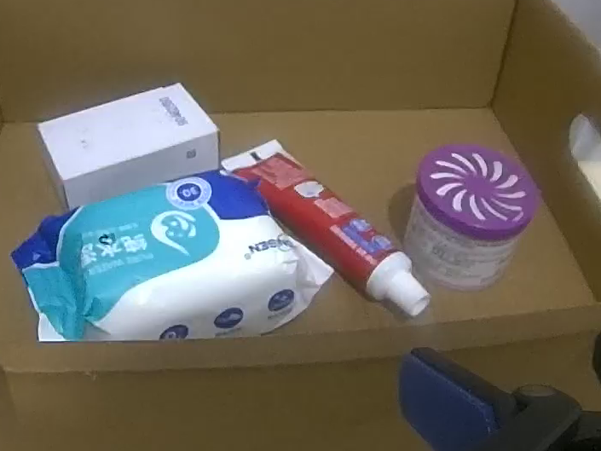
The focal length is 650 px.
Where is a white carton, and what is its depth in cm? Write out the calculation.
Location: (128, 143)
Edges: (52, 165), (212, 121)
Span in the image = √((212 - 52)² + (165 - 121)²) = 166 px
Actual span ≈ 9.7 cm
Depth = focal length × actual span / span in the image = 650 × 9.7 / 166 = 38.0 cm
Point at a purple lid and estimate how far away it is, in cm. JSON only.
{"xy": [474, 215], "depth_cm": 31.0}
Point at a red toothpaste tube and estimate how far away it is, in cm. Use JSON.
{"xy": [333, 236], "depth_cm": 33.9}
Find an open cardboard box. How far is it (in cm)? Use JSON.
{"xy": [193, 407], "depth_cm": 20.3}
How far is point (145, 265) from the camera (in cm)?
27.6
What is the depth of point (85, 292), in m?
0.271
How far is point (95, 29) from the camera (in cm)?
40.7
